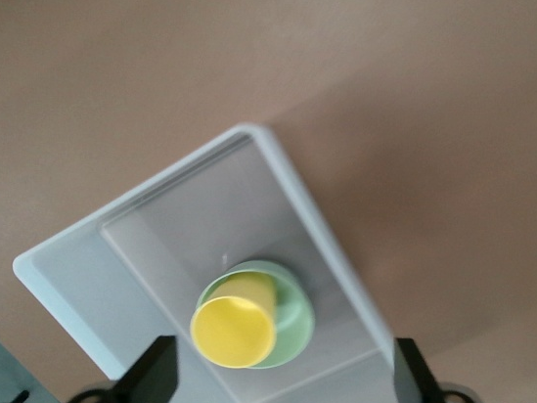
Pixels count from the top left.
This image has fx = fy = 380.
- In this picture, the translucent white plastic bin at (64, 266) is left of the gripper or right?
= left
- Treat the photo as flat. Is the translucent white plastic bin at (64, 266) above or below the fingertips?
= above
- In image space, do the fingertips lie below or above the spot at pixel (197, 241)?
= below
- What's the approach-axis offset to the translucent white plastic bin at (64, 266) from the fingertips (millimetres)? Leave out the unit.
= 179
